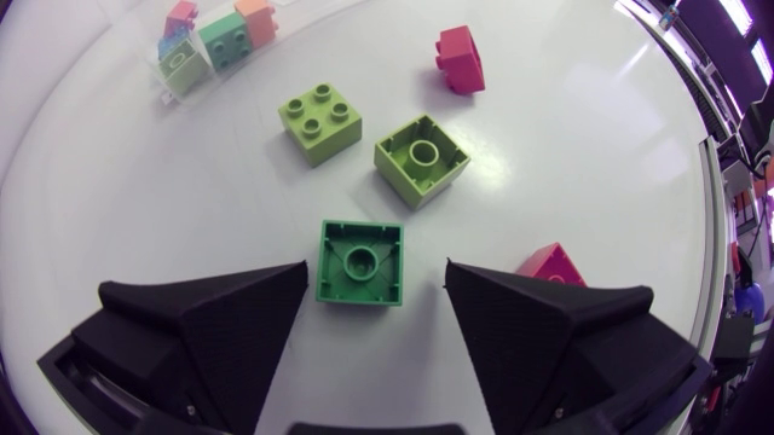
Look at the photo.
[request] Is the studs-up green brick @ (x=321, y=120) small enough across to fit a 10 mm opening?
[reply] no
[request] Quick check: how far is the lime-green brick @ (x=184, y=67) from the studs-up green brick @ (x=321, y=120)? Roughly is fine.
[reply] 107 mm
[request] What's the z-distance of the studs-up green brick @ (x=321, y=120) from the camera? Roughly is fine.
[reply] 127 mm
